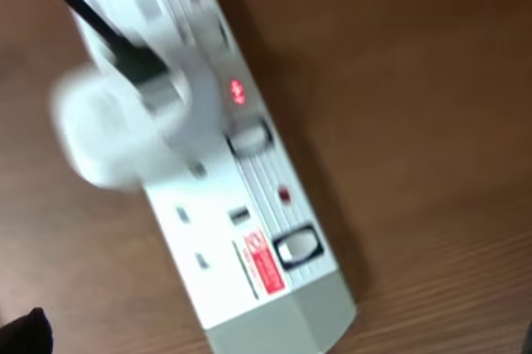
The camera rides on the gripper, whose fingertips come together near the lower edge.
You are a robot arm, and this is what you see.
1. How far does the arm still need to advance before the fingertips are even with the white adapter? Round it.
About 11 cm along the axis.
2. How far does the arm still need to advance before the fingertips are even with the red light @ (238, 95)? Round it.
About 15 cm along the axis.
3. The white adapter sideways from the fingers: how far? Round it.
My estimate is 4 cm left.
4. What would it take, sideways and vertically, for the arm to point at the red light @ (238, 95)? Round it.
Move 2 cm left and 0 cm up to align with the red light @ (238, 95).
